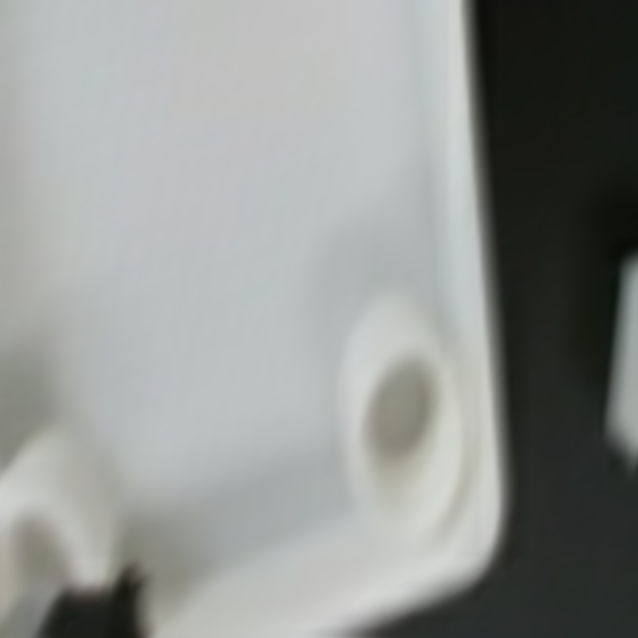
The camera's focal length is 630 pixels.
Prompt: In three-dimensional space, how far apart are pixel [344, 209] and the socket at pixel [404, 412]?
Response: 0.041 m

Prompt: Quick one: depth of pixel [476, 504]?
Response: 0.174 m

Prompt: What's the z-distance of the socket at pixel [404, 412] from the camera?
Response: 0.197 m

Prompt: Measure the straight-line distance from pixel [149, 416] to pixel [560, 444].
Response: 0.132 m

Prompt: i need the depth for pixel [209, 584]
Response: 0.199 m

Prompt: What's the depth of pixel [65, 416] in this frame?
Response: 0.190 m

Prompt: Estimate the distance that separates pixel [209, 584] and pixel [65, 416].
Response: 0.051 m

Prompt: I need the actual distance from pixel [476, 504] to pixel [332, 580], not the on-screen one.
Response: 0.044 m

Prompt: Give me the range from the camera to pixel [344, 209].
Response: 0.189 m

